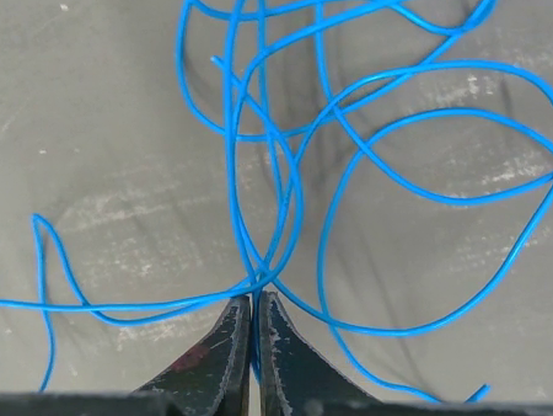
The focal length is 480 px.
the spot at [296, 88] z distance from camera (m): 0.163
distance from camera to the spot at [97, 287] (m): 0.194
the spot at [91, 200] depth (m): 0.185
viewer distance to the spot at [397, 148] (m): 0.161
depth to the spot at [188, 243] (m): 0.183
the spot at [239, 176] distance from lens (m): 0.173
the spot at [359, 187] observed depth (m): 0.167
